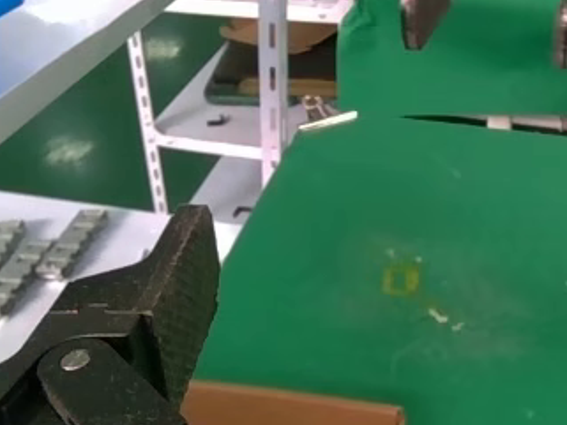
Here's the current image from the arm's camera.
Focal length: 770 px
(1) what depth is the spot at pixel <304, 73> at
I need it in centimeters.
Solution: 161.6 cm
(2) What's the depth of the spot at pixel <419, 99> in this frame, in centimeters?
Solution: 137.6 cm
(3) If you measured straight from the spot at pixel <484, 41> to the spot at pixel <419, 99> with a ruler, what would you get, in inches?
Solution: 6.4 in
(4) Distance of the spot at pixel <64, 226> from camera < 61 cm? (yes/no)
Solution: no
